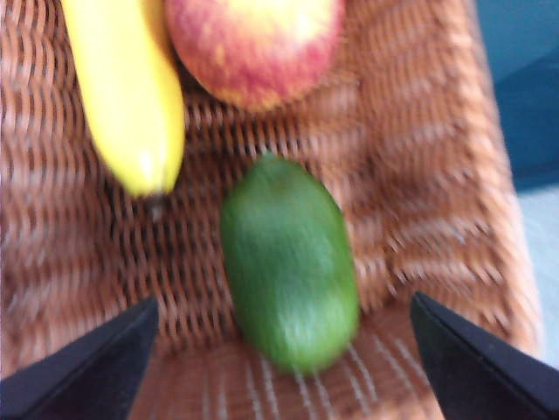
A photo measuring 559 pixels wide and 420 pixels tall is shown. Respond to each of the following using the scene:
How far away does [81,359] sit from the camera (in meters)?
0.086

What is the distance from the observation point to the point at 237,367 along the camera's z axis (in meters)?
0.171

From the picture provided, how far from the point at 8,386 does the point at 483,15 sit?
0.265 meters

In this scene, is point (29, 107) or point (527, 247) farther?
point (527, 247)

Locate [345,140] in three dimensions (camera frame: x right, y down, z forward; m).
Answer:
(0.031, -0.036, 0.204)

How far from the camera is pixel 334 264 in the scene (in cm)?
14.6

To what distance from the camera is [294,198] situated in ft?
0.486

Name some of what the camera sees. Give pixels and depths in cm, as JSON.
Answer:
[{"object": "red-yellow apple", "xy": [254, 45], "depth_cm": 14.0}, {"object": "dark-green avocado", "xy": [288, 263], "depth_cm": 14.3}, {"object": "brown wicker basket", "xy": [419, 175], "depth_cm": 17.8}, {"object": "yellow banana", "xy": [123, 87], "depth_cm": 15.3}]

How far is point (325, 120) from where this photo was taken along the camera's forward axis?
0.204m

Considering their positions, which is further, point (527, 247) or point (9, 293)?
point (527, 247)

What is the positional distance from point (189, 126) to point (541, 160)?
0.629 ft

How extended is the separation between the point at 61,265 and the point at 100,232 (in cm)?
2.6

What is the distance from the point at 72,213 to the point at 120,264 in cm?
3.4

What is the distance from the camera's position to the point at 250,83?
0.151 m

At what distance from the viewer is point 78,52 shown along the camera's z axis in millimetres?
156

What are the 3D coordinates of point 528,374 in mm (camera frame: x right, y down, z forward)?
(47, 32, 76)

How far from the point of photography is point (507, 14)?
22.6 cm

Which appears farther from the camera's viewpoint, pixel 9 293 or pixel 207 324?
pixel 207 324
